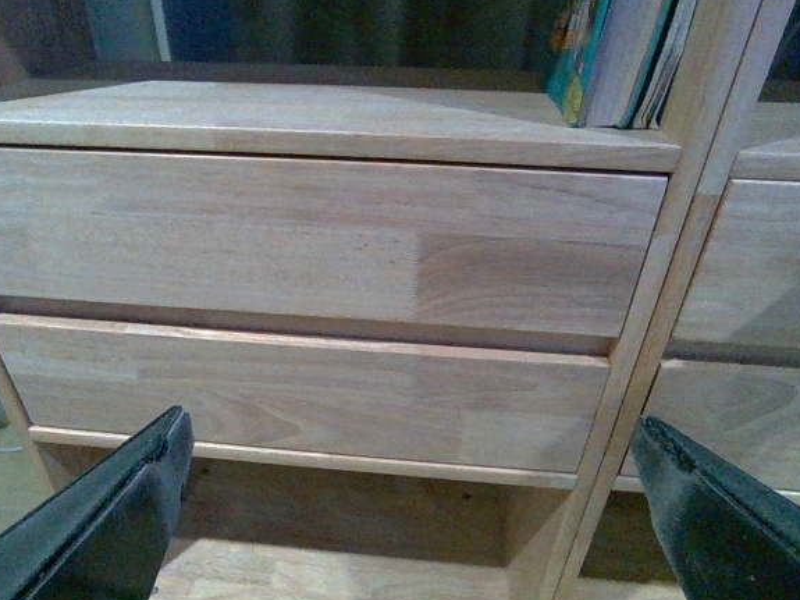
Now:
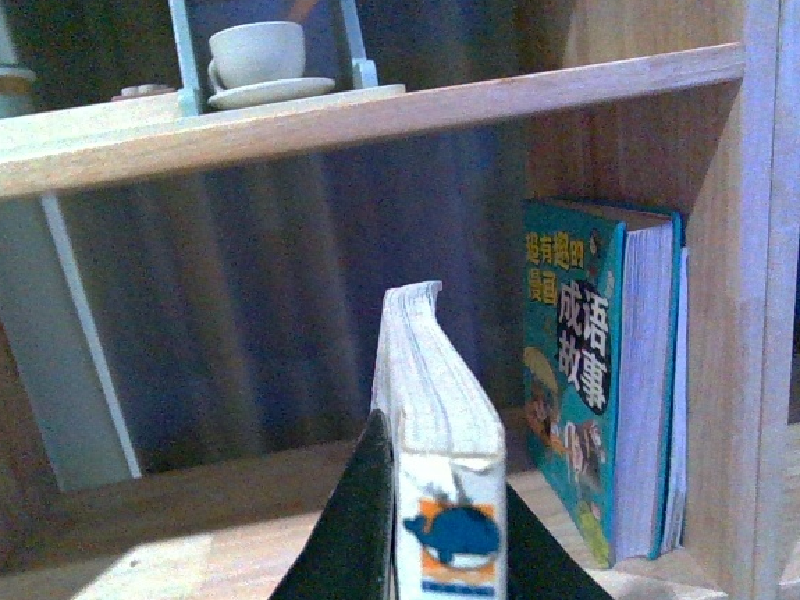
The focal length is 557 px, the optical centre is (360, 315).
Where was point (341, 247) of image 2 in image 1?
out of view
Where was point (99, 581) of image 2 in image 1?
[111, 87]
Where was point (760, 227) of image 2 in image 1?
out of view
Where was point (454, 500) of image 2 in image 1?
moved
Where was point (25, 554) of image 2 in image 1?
[53, 73]
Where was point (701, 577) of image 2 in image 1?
[663, 140]
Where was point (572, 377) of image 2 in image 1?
out of view
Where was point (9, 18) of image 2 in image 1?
out of view
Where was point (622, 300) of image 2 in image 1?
out of view
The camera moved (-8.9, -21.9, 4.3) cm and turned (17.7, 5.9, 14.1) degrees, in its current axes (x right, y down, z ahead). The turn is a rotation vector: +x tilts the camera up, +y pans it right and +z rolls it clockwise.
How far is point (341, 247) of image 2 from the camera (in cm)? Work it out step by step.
Match in image 1: out of view, so can't triangulate
Estimated depth ~ 67.1 cm
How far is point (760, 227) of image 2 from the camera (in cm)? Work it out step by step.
Match in image 1: out of view, so can't triangulate
Estimated depth ~ 29.0 cm
